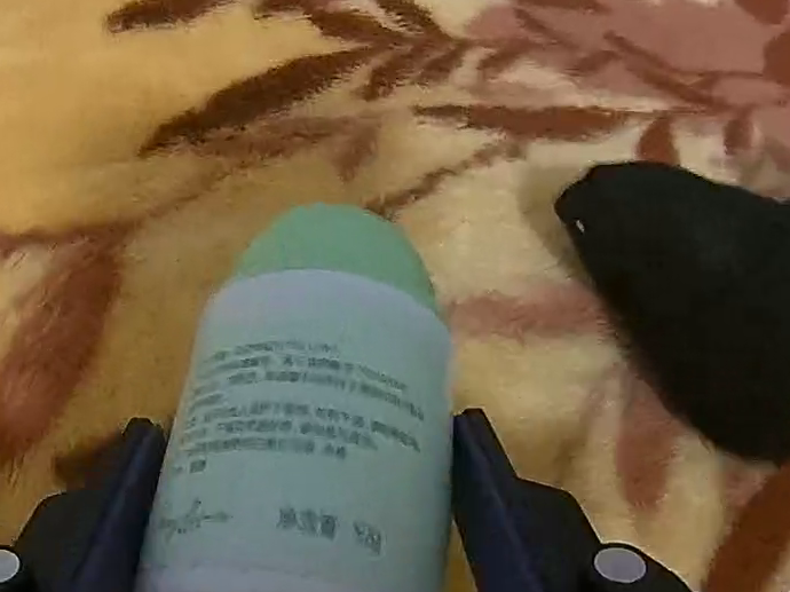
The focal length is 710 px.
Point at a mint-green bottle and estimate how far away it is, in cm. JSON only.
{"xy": [306, 436], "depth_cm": 9.4}
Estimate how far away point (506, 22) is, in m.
0.24
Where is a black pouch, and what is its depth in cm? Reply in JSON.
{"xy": [729, 310], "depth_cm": 12.4}
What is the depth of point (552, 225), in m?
0.18
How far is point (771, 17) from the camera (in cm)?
27.6
